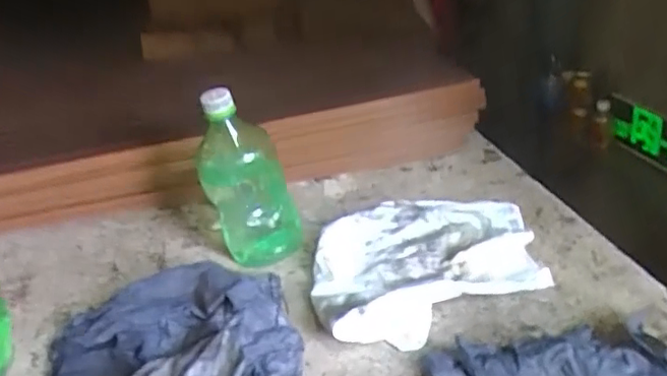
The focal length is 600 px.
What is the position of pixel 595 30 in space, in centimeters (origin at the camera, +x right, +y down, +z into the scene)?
(58.0, -34.8, 133.0)

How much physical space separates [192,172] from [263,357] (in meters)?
0.316

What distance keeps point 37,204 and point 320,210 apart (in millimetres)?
367

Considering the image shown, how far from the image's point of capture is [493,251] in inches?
24.67

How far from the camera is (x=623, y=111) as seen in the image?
146.8 centimetres

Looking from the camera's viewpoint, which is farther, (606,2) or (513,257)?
(606,2)

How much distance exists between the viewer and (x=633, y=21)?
1.236 meters

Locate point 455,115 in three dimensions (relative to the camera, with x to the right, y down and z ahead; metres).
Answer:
(0.168, -0.101, 0.832)

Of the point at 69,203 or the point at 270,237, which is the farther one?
the point at 69,203

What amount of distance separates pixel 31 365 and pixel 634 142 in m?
1.398

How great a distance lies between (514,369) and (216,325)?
260 mm

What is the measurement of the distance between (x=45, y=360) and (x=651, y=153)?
138.0 cm

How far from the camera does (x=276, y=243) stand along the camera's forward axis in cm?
67.9

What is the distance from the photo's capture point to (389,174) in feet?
2.710

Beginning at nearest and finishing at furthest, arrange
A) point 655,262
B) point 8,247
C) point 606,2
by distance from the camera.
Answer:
1. point 8,247
2. point 606,2
3. point 655,262

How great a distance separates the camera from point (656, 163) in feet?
4.703

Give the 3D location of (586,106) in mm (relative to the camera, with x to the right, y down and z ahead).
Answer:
(656, -213, 1560)

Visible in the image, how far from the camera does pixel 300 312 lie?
2.036 ft

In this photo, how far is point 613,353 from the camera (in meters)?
0.478

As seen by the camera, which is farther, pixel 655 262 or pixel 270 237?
pixel 655 262

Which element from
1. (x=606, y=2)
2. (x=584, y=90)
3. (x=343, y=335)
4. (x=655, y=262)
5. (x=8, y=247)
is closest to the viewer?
(x=343, y=335)

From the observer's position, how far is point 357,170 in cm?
85.0

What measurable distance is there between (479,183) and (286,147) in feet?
0.846
